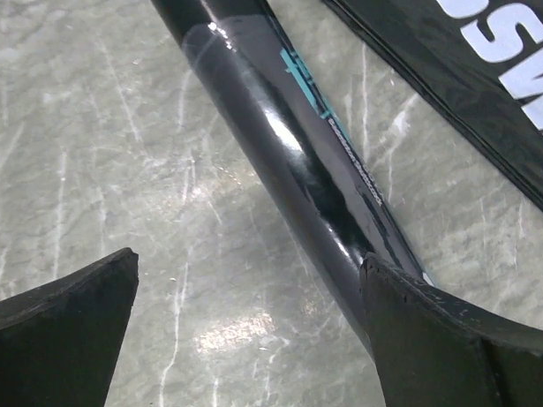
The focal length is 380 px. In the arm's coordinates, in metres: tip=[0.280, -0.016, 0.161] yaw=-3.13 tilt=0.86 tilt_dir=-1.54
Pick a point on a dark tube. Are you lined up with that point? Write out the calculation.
Dark tube: at (242, 56)
Spot straight below the gripper: (260, 230)
Offset right in the image ≈ -0.010 m
Offset up in the image ≈ 0.110 m
Image right, in the arm's axes = (cos(yaw), sin(yaw)) = (cos(-3.13), sin(-3.13)) = (-1.000, -0.012)
Image up, in the arm's axes = (-sin(yaw), cos(yaw)) = (0.012, -1.000)
Move = offset right × image right + offset up × image up = -0.010 × (-1.000, -0.012) + 0.110 × (0.012, -1.000) = (0.011, -0.110) m
Target = tip + move = (0.280, -0.016) + (0.011, -0.110) = (0.291, -0.126) m
Length of the move = √(0.011² + (-0.110)²) = 0.111 m
Lined up (within 0.02 m)? 0.111 ≥ 0.02, so no
